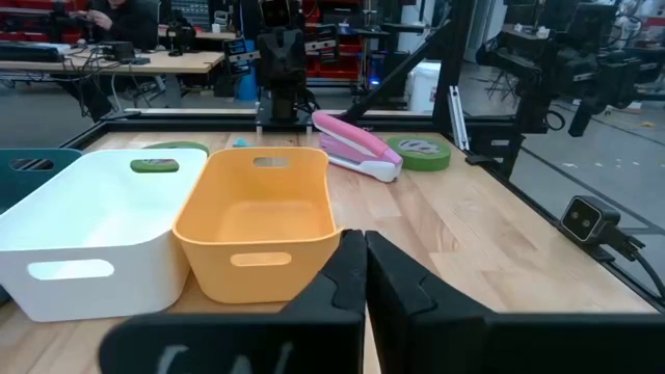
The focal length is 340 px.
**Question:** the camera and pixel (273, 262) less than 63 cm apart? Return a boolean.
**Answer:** True

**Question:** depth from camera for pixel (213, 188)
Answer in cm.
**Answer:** Approx. 39.6 cm

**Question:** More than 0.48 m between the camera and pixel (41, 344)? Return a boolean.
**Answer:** False

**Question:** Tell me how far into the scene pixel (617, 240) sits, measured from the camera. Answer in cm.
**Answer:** Approx. 38.0 cm

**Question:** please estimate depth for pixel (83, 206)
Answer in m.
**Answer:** Approx. 0.367 m

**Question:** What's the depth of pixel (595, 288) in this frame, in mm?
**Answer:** Approx. 355 mm

